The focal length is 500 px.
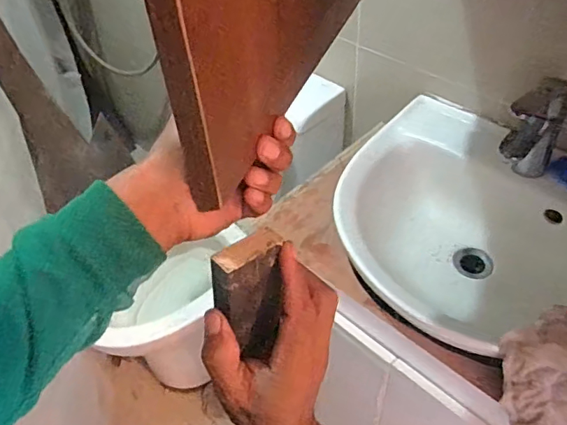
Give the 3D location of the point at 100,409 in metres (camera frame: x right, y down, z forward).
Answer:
(-0.444, 0.477, 1.212)

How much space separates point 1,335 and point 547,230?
0.722 m

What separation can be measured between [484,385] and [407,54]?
2.438ft

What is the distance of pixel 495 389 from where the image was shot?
1.980 feet

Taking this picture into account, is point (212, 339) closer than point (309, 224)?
Yes

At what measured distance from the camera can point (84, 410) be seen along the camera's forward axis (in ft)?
3.716

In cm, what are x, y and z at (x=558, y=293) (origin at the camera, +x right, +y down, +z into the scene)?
(39.0, 11.5, 71.1)

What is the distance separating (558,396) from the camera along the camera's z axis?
1.846ft

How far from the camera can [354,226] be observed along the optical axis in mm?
758

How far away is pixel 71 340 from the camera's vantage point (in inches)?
12.11

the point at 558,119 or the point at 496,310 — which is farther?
the point at 496,310

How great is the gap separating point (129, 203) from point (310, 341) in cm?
15.8

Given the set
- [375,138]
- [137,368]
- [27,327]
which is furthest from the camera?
[137,368]

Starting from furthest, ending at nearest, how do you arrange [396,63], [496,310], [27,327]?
[396,63]
[496,310]
[27,327]

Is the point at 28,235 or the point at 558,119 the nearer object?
the point at 28,235

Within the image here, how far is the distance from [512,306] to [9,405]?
0.659m

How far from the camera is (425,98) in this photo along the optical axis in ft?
2.849

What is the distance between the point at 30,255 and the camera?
11.41 inches

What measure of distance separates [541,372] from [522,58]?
491 millimetres

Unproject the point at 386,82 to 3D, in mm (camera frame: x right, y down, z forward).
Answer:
(235, -296, 1137)

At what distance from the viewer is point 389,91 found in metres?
1.136

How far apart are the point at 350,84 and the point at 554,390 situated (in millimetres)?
660

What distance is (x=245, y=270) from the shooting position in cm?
34.1
